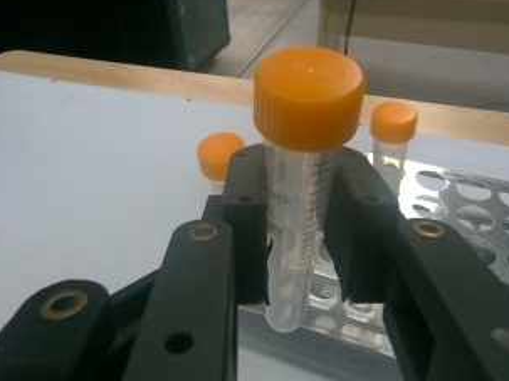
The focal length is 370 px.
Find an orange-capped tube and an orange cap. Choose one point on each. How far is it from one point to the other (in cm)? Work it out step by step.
Orange-capped tube: pixel (393, 120), depth ≈ 16.7 cm
Orange cap: pixel (309, 83), depth ≈ 6.1 cm
Offset in the image plane ≈ 5.2 cm
Depth offset = 16.7 − 6.1 = 10.6 cm
Total distance = √(offset in the image plane² + depth offset²) = √(5.2² + 10.6²) = 11.8 cm
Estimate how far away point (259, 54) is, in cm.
212.7
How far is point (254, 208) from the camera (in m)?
0.071
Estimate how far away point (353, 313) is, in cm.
18.6
